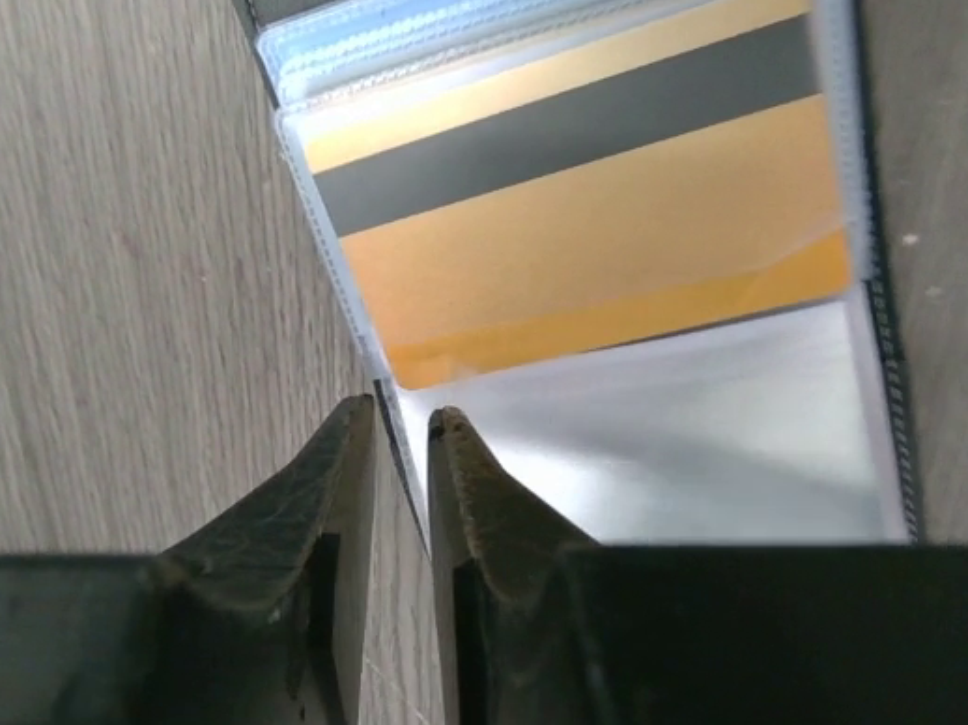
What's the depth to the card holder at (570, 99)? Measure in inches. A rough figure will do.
Approximately 5 in.

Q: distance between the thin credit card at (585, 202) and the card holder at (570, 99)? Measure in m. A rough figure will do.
I'd say 0.02 m.

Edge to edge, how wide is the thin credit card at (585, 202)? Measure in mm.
It's about 54 mm across.

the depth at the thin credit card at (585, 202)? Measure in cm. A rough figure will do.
That's 14 cm.

